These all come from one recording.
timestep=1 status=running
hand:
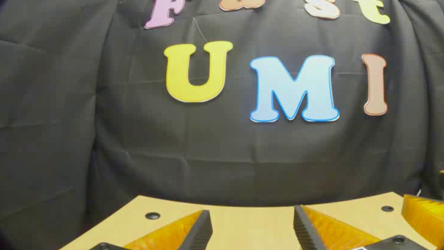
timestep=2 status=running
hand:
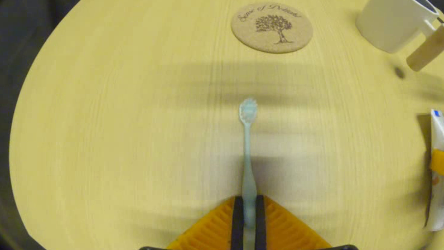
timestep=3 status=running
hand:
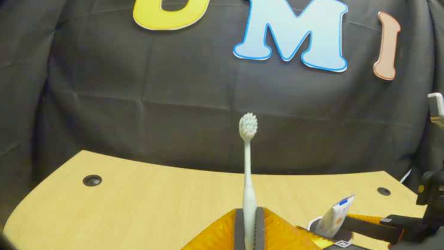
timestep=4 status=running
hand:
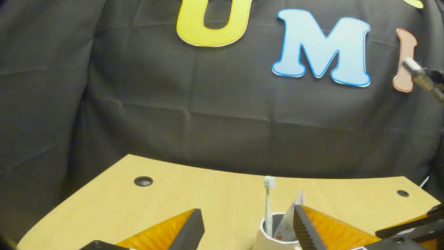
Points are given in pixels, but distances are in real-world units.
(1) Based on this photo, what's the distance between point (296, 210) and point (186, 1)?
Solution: 89.9 centimeters.
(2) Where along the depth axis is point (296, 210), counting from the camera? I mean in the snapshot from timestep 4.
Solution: 12.8 centimeters.
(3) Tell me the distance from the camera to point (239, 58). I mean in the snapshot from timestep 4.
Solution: 68.7 centimeters.
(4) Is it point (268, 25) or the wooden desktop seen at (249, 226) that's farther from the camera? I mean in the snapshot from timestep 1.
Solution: Point (268, 25).
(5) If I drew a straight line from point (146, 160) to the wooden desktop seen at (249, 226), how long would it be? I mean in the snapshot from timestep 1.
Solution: 60.4 centimeters.
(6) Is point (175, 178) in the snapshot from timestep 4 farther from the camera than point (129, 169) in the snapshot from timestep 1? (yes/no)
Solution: No.
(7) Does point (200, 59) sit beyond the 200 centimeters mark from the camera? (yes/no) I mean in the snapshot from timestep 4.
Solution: No.
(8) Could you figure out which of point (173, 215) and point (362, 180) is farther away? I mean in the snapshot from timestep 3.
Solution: Point (362, 180).
